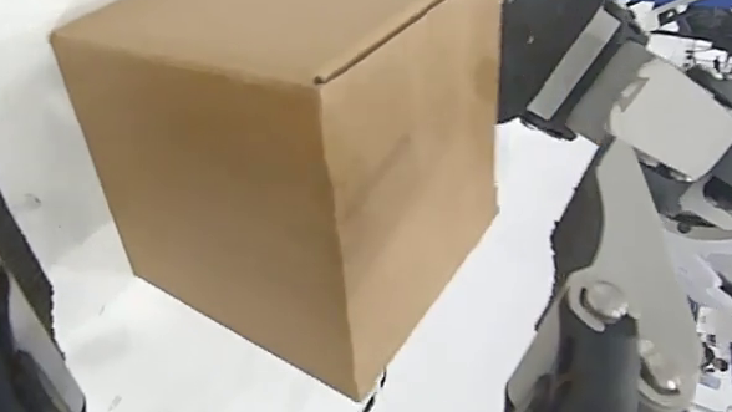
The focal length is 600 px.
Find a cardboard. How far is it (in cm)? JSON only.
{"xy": [288, 115], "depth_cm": 10.5}
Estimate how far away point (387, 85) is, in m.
0.115
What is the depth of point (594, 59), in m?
0.212
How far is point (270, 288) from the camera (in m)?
0.133
